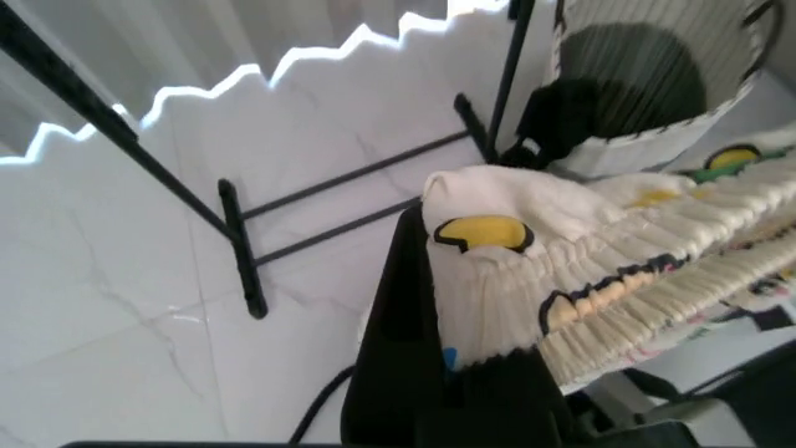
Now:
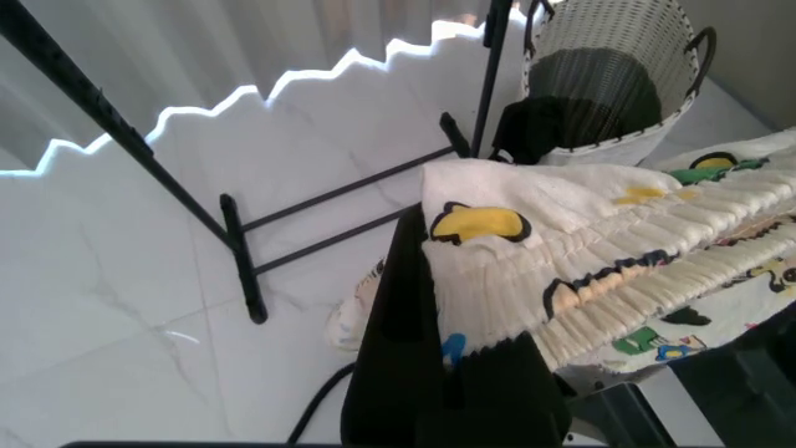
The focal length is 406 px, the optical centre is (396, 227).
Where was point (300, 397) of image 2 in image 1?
[301, 399]
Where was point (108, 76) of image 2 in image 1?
[100, 52]
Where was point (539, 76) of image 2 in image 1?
[568, 55]
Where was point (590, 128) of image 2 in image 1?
[619, 114]
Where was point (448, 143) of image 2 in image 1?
[463, 127]
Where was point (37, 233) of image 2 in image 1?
[30, 218]
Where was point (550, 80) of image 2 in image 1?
[578, 59]
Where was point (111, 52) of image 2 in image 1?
[101, 26]
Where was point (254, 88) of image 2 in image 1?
[256, 68]
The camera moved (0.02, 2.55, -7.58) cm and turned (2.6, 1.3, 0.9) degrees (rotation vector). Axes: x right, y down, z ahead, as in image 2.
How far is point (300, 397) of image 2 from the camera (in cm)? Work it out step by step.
In image 1: (301, 399)
Lens distortion: small
Without the rotation = (301, 399) rotated by (-2.6, -1.3, -0.9) degrees = (292, 424)
Disparity in y = 424 - 397 = 27 px
Pixels from centre = 424 - 227 = 197 px
Depth = (focal length * move down - pixels from centre * move ahead) / disparity = (406 * 2.55 - 197 * (-7.58)) / 27 = (1035.3 - (-1493.26)) / 27 = 2528.56 / 27 = 93.7 cm
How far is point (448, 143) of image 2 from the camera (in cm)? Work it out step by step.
In image 1: (463, 127)
Lens distortion: small
Without the rotation = (463, 127) rotated by (-2.6, -1.3, -0.9) degrees = (452, 146)
Disparity in x = 452 - 448 = 4 px, too small to triangulate
Depth by eye ~ 127.0 cm
